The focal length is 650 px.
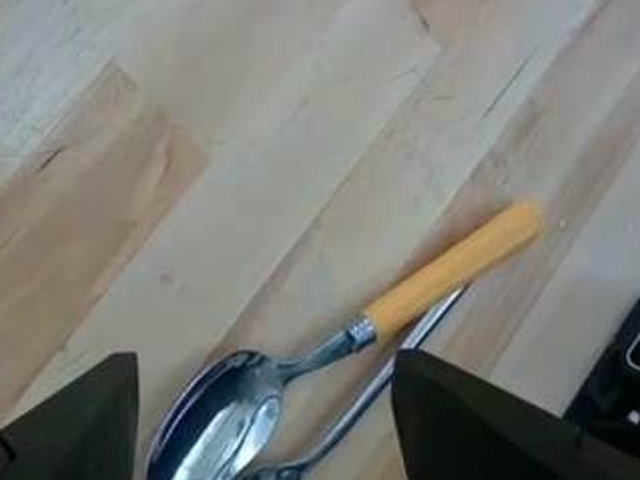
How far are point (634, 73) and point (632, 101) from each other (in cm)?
1.2

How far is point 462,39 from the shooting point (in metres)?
0.255

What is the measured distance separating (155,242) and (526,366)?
196 mm

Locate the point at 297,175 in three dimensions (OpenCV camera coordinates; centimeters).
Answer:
(-0.8, -2.1, 22.2)

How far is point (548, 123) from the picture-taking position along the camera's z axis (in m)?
0.292

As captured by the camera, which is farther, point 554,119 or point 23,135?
point 554,119

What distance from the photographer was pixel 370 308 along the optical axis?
24.0 cm

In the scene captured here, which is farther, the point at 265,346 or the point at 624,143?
the point at 624,143

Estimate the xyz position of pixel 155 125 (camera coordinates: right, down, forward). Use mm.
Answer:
(-49, -34, 188)

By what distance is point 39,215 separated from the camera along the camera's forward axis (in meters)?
0.172

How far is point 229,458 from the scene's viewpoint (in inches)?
7.90

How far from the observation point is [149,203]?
0.628 feet

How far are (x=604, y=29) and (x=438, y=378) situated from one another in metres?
0.255

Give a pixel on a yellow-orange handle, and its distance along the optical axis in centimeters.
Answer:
(458, 272), 25.8 centimeters

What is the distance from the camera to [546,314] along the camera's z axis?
12.49 inches

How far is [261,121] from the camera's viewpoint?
0.689ft

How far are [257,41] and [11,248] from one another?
9.8 cm

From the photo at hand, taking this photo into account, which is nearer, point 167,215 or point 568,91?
point 167,215
